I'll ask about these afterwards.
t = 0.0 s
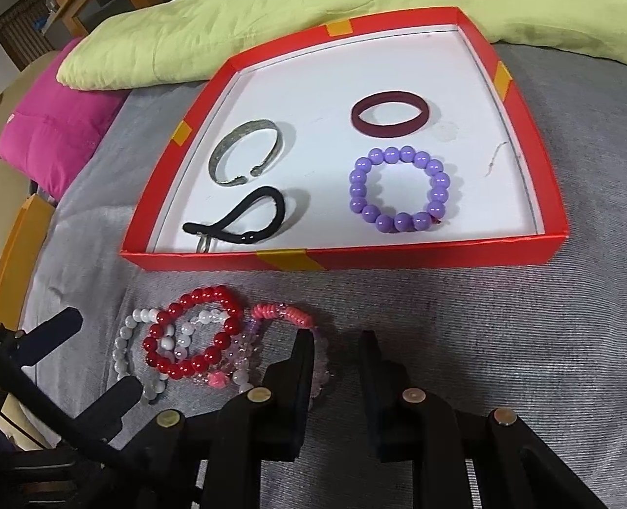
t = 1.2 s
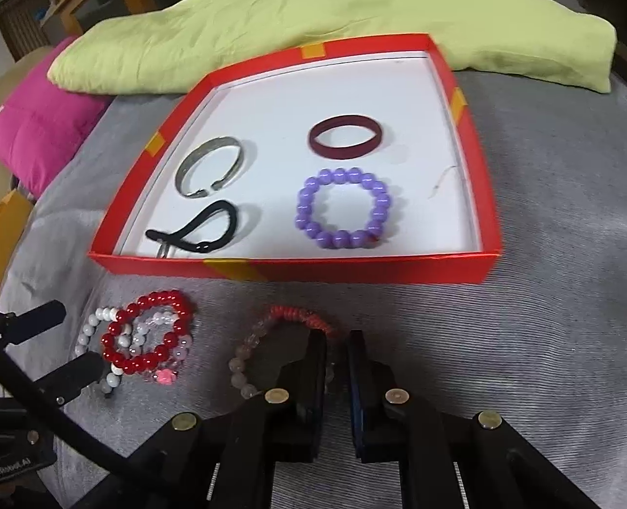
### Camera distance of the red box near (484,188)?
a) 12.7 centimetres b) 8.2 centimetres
a

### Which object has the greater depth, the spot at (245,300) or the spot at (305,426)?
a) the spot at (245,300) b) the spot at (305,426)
a

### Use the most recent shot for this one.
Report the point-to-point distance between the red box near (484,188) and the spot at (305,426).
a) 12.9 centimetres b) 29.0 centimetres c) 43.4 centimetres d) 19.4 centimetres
a

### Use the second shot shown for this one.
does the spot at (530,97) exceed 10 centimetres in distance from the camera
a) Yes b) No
a

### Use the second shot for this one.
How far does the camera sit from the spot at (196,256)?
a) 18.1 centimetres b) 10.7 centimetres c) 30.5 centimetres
a

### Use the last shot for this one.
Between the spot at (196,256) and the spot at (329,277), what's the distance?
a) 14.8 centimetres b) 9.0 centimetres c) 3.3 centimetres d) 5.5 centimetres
b

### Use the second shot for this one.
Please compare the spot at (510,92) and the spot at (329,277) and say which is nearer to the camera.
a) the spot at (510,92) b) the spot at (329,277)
b

